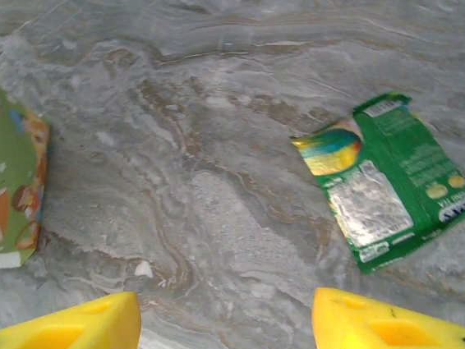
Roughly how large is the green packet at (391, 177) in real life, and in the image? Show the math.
Physical span ≈ 15.0 cm
Endpoints: (354, 108), (426, 242)
Apparent span = √((426 - 354)² + (242 - 108)²) = 152 px
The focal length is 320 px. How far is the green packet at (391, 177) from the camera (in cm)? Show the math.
Depth = focal length · physical span / apparent span = 320 · 15.0 / 152 = 31.6 cm
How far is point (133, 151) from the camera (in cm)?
40.4
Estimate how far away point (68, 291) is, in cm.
36.7
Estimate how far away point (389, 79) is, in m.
0.37
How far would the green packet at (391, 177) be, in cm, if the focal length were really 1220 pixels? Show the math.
Depth = focal length · physical span / apparent span = 1220 · 15.0 / 152 = 120.4 cm
